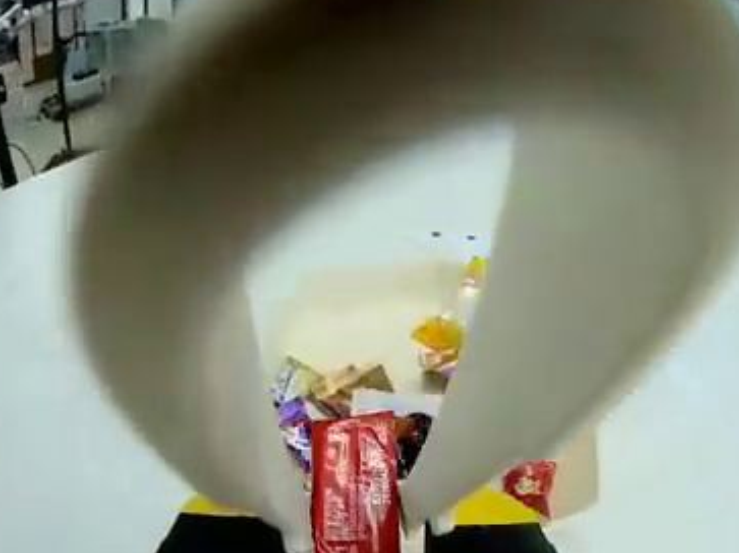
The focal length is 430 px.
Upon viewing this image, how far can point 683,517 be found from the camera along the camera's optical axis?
18.0 centimetres

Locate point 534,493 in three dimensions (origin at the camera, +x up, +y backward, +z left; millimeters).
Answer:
(-102, -175, -79)

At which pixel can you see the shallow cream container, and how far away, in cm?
(349, 322), 27.9 cm

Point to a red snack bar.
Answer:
(355, 539)

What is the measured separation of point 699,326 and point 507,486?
0.987 feet

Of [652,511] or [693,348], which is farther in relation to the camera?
[693,348]

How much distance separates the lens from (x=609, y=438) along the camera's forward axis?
231 millimetres

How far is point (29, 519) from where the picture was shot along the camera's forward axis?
145 millimetres

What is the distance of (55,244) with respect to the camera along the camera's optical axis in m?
0.335

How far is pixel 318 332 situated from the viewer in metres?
0.267

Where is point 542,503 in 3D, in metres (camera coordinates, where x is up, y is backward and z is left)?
(-0.107, -0.171, -0.083)

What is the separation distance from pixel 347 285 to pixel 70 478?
21.5 cm

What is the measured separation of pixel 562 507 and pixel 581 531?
3.8cm

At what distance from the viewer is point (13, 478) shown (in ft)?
0.522

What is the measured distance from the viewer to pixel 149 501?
0.174 m

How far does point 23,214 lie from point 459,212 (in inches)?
19.60

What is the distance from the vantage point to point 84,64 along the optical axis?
3.375m

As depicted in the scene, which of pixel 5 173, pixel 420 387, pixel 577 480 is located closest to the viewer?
pixel 577 480

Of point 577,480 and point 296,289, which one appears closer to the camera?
point 577,480
